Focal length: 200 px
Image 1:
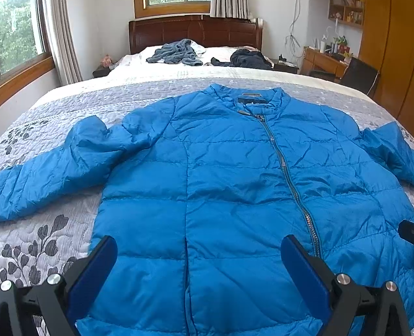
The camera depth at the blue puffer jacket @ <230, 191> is 21.6 centimetres.
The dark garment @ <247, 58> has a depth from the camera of 78.5 centimetres.
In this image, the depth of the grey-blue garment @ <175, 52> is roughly 196.9 centimetres.
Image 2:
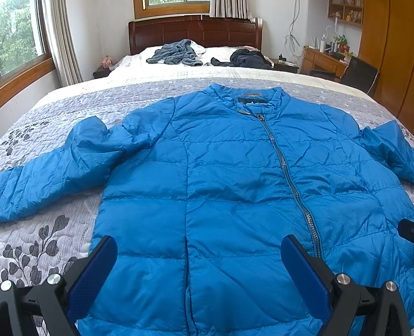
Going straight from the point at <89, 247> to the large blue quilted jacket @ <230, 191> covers 16.9 centimetres.
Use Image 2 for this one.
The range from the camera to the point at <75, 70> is 151.0 centimetres.
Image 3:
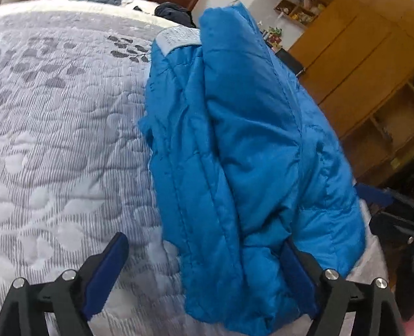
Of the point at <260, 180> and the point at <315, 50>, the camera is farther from the point at <315, 50>.
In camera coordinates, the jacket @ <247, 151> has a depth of 10.1 centimetres.
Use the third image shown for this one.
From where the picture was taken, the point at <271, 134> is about 10.0 centimetres away.
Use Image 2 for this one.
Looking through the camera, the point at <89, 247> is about 17.6 centimetres away.
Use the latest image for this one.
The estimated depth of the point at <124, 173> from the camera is 13.1 centimetres.
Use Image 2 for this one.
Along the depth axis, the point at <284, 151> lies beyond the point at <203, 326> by 16.6 centimetres.
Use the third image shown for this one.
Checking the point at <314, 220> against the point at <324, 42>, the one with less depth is the point at <314, 220>.
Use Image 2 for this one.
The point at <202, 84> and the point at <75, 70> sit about 179.8 centimetres from each other.
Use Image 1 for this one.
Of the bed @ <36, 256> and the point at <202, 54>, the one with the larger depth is the point at <202, 54>.
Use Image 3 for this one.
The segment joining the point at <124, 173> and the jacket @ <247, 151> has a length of 8.4 centimetres.
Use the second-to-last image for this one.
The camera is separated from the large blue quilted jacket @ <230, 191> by 21.6 centimetres.
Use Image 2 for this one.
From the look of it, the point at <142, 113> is 34.7 centimetres from the camera.
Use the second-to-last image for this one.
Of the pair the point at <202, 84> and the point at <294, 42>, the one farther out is the point at <294, 42>.
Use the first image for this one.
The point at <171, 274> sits 14.6 centimetres from the camera.
